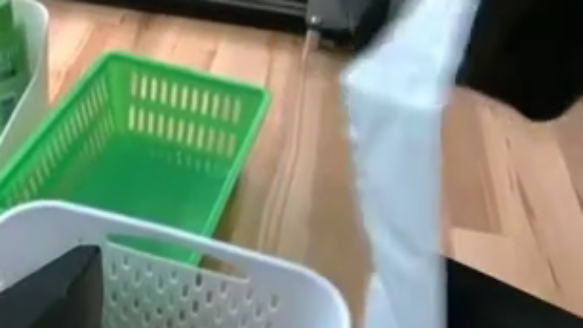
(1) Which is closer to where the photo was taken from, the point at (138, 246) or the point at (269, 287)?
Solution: point at (269, 287)
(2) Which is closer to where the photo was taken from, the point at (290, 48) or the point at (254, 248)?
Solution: point at (254, 248)
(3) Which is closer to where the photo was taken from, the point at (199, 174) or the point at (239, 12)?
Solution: point at (199, 174)
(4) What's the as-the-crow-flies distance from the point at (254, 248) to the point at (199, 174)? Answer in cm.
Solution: 6.8
